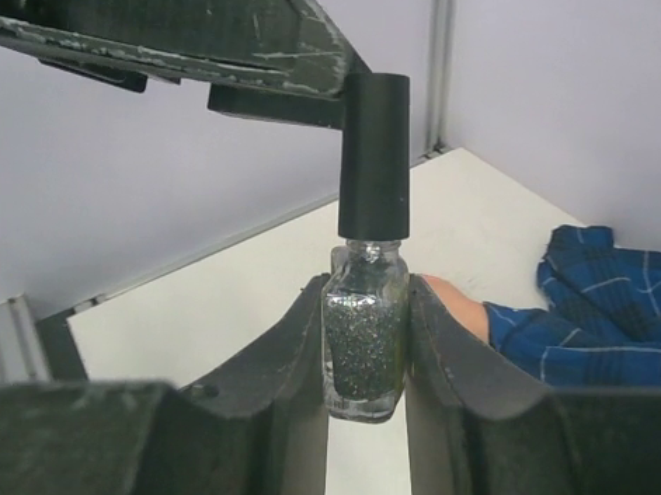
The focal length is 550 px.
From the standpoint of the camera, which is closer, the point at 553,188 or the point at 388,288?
the point at 388,288

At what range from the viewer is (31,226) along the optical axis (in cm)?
73.3

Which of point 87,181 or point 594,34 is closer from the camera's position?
point 594,34

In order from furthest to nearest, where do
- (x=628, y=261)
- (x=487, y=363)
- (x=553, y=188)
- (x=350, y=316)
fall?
1. (x=553, y=188)
2. (x=628, y=261)
3. (x=350, y=316)
4. (x=487, y=363)

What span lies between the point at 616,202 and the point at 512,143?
20.2 cm

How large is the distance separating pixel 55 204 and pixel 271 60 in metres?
0.70

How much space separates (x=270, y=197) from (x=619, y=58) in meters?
0.56

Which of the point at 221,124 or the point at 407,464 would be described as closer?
the point at 407,464

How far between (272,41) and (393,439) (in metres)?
0.54

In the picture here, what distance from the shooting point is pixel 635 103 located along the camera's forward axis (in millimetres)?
661

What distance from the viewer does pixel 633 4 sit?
2.005 ft

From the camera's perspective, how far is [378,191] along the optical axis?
0.11 metres

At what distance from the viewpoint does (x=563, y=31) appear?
709 millimetres

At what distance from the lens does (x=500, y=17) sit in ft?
2.60

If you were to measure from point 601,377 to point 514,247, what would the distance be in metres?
0.26

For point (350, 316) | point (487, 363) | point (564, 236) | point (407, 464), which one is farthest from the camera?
point (564, 236)

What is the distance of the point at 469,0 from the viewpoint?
82.9cm

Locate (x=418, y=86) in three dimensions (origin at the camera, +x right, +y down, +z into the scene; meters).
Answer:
(0.158, -0.289, 0.958)

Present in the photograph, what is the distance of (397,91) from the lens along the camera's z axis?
112mm

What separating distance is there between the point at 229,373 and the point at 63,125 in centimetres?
68.9

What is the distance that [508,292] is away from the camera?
2.384 ft

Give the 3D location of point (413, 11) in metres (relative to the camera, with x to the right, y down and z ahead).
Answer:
(0.133, -0.380, 0.857)

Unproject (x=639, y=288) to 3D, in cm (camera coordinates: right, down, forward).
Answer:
(37.7, 5.0, 64.1)
